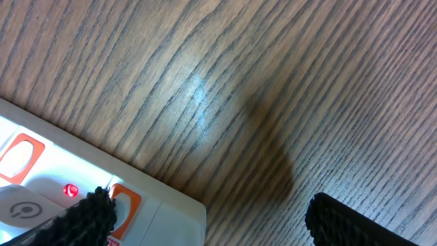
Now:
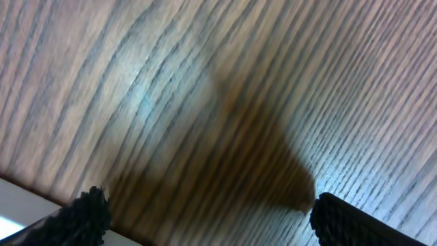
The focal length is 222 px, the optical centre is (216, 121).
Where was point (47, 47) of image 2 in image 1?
[127, 38]
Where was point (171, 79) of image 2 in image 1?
[224, 71]
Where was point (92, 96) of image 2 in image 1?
[157, 80]
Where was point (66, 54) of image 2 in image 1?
[141, 44]
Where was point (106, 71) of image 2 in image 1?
[171, 60]
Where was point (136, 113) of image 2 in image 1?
[192, 97]
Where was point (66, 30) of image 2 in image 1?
[144, 25]
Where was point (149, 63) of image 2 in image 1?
[207, 57]
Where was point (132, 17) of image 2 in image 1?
[199, 18]
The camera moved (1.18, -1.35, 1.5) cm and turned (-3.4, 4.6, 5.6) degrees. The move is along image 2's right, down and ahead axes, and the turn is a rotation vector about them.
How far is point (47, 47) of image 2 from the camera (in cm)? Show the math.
Same point in image 1: (127, 38)
Lens distortion: small
Without the rotation = (127, 38) rotated by (3.4, -4.6, -5.6) degrees = (94, 30)
Parallax in x = 94 - 47 = 47 px
Pixels from centre = 94 - 216 = -122 px
Depth = (focal length * move right - pixels from centre * move ahead) / parallax = (222 * 1.18 - (-122) * 1.5) / 47 = (261.96 - (-183)) / 47 = 444.96 / 47 = 9.5 cm
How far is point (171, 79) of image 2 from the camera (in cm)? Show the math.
Same point in image 1: (224, 71)
Lens distortion: small
Without the rotation = (224, 71) rotated by (3.4, -4.6, -5.6) degrees = (201, 57)
Parallax in x = 201 - 171 = 30 px
Pixels from centre = 201 - 216 = -15 px
Depth = (focal length * move right - pixels from centre * move ahead) / parallax = (222 * 1.18 - (-15) * 1.5) / 30 = (261.96 - (-22.5)) / 30 = 284.46 / 30 = 9.5 cm
